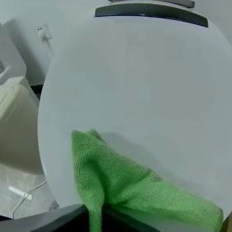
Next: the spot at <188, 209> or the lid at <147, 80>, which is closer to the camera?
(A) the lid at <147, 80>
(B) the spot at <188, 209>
(B)
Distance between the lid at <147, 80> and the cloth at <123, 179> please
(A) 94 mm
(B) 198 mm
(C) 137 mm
(C)
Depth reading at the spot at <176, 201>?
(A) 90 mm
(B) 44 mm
(A)
